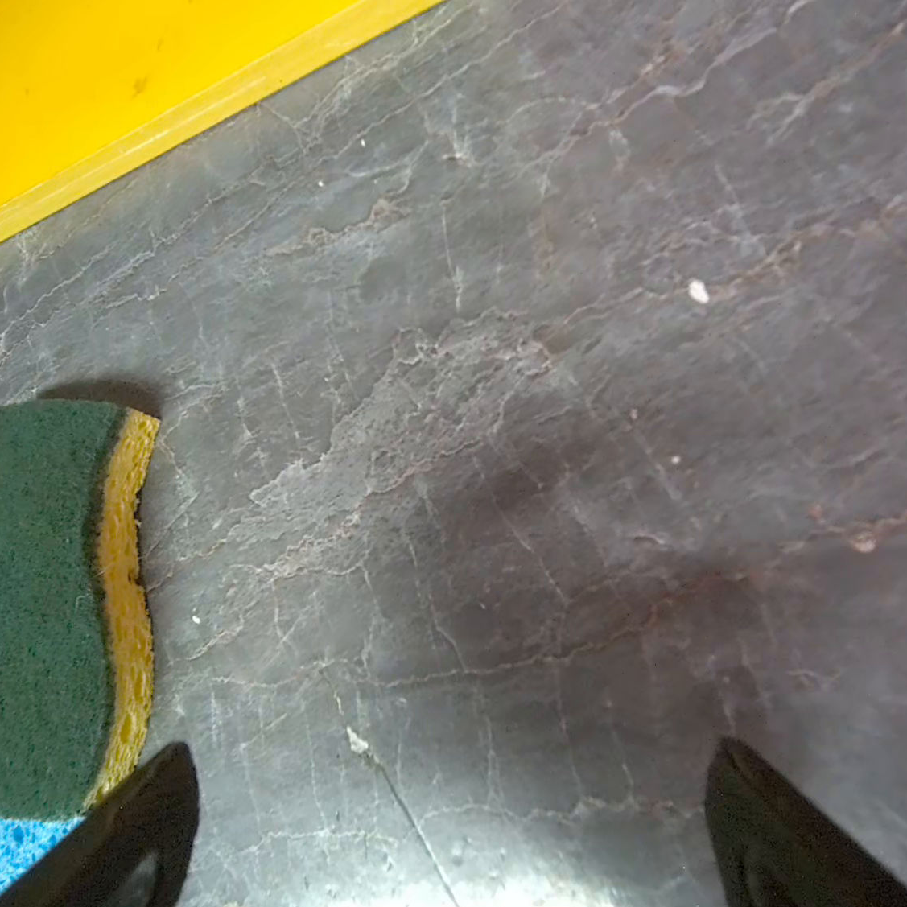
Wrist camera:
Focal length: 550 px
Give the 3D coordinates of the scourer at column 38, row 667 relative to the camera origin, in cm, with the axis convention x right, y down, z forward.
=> [-11.3, 5.3, 15.2]
